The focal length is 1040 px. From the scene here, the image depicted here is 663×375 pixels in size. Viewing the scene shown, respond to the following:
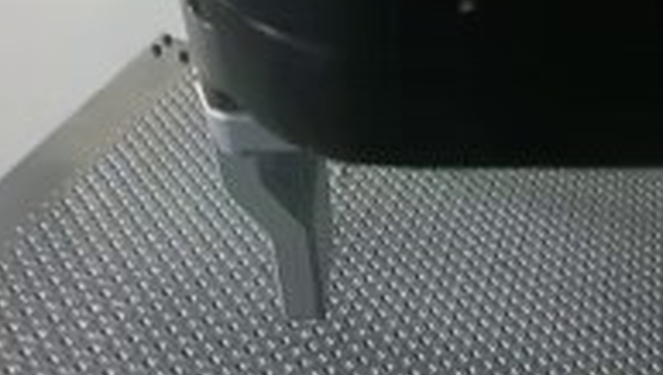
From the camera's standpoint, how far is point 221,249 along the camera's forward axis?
2.828 feet

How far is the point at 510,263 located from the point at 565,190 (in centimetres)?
15.4

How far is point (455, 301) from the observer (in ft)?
2.758

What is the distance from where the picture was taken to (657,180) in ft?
3.445

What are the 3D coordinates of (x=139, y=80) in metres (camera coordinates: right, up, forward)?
(-0.193, 0.107, 1.092)

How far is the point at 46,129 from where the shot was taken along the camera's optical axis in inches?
75.06

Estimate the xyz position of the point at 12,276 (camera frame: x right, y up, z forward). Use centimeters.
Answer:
(-23.7, -6.8, 80.3)

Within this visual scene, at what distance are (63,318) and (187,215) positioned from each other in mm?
163

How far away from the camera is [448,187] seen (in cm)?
99.0

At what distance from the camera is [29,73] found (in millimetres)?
1855

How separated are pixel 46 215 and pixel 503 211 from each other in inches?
15.79

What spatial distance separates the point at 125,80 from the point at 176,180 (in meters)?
0.191

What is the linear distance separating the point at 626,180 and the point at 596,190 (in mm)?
45

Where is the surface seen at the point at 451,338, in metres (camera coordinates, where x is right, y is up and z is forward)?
(0.093, -0.117, 0.797)

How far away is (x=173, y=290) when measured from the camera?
0.811 meters

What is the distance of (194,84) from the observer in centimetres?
110.2

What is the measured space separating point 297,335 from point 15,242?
0.773ft

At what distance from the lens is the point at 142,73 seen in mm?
1108
